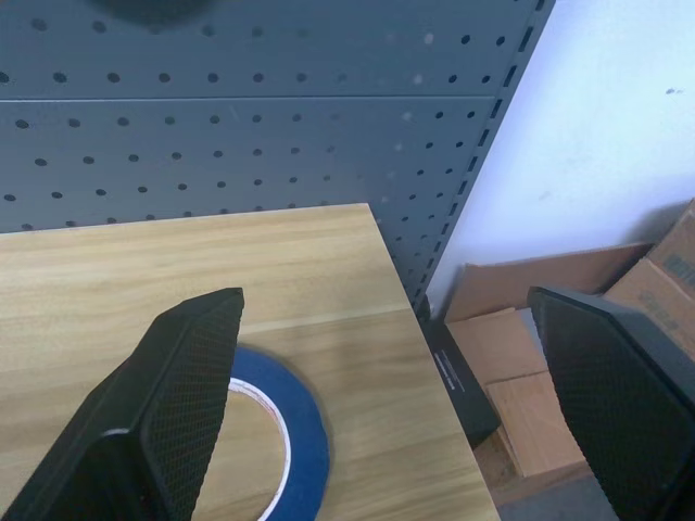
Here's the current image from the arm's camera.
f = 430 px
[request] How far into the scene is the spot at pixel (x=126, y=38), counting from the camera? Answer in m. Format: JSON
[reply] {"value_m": 0.197}
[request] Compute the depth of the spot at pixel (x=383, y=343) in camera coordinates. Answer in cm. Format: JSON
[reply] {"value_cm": 23.5}
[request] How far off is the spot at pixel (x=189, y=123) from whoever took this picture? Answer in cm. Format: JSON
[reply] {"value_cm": 23.9}
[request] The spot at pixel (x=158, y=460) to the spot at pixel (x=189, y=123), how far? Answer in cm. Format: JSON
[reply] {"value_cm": 21.5}
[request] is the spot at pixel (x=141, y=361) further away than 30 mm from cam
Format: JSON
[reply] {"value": true}
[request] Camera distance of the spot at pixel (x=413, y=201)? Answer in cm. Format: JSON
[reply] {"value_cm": 35.6}
